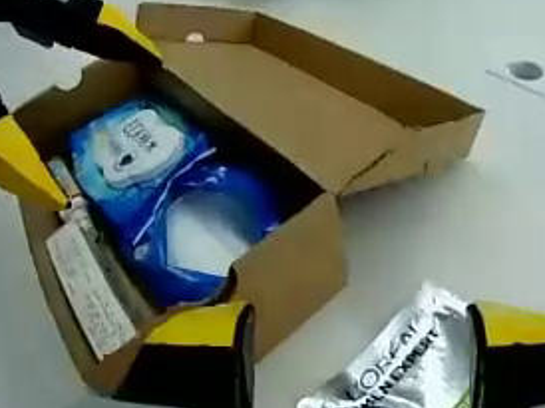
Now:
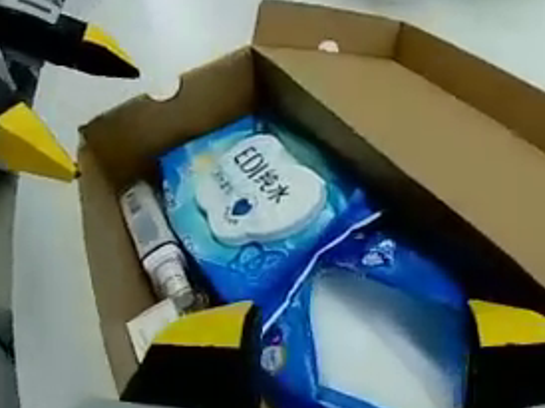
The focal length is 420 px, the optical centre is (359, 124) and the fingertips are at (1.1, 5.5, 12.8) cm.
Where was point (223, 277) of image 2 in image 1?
[115, 209]
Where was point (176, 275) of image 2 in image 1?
[83, 217]
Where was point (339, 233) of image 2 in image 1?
[186, 164]
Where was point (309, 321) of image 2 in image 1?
[165, 223]
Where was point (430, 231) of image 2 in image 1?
[250, 156]
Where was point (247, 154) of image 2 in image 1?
[132, 124]
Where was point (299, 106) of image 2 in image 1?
[169, 85]
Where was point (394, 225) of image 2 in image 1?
[227, 156]
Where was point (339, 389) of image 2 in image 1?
[179, 264]
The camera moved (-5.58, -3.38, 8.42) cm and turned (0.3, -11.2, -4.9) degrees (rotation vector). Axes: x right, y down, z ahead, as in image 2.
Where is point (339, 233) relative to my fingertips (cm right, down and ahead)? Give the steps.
Same point in image 1: (186, 164)
Lens distortion: noticeable, but triangulation still works here
Corrected for the turn = (186, 164) rotated by (-0.3, 11.2, 4.9) degrees = (273, 153)
Parallax in y = 153 - 233 = -80 px
Pixels from centre = 153 - 124 = 29 px
Depth = (focal length · move down - pixels from centre · move ahead) / parallax = (420 · (-3.38) - 29 · 8.42) / (-80) = (-1419.6 - 244.18) / (-80) = -1663.78 / (-80) = 20.8 cm
Right of the camera ≈ -1.0 cm
Down from the camera ≈ 5.6 cm
From the fingertips = (right, down, depth) - fingertips = (-1.0, 5.6, 20.8) - (1.1, 5.5, 12.8) = (-2.1, 0.1, 8.0) cm
Is that point where the fingertips would close? no
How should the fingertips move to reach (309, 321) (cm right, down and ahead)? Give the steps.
Same point in image 1: (165, 223)
Lens distortion: noticeable, but triangulation still works here
Corrected for the turn = (165, 223) rotated by (-0.3, 11.2, 4.9) degrees = (250, 206)
Parallax in y = 206 - 321 = -115 px
Pixels from centre = 206 - 124 = 82 px
Depth = (focal length · move down - pixels from centre · move ahead) / parallax = (420 · (-3.38) - 82 · 8.42) / (-115) = (-1419.6 - 690.44) / (-115) = -2110.04 / (-115) = 18.3 cm
Right of the camera ≈ -2.4 cm
Down from the camera ≈ 9.4 cm
From the fingertips = (right, down, depth) - fingertips = (-2.4, 9.4, 18.3) - (1.1, 5.5, 12.8) = (-3.5, 3.9, 5.5) cm
Is that point where the fingertips would close? no
